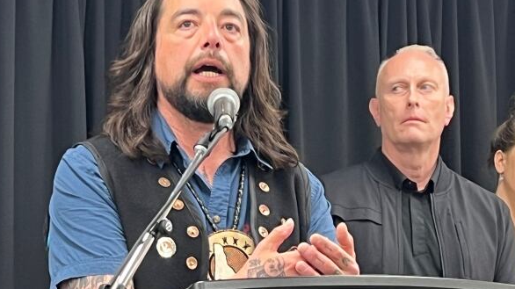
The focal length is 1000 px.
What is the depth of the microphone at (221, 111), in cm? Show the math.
Opposite edges: (222, 87), (222, 130)
Real span across the line of sight ≈ 7.0 cm
Span in the image = 130 - 87 = 43 px
Distance = focal length · real span / span in the image = 1000 · 7.0 / 43 = 162.8 cm
